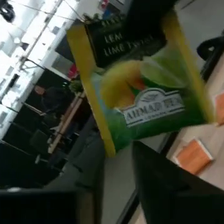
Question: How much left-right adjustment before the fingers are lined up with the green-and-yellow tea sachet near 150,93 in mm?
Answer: Right: 17mm.

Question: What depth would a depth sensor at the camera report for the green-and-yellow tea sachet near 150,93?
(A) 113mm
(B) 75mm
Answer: (A)

